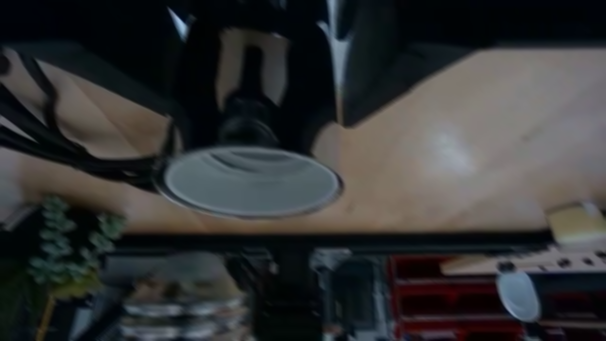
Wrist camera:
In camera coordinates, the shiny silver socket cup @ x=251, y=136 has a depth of 7 centimeters.
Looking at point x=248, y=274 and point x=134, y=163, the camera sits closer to point x=134, y=163.
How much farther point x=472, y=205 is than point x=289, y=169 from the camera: 24 centimeters.
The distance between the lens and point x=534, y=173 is 25 centimeters.
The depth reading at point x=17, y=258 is 26 centimeters.
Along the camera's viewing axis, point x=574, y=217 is 33 centimeters out.
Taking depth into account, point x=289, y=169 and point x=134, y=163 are 15 centimeters apart.
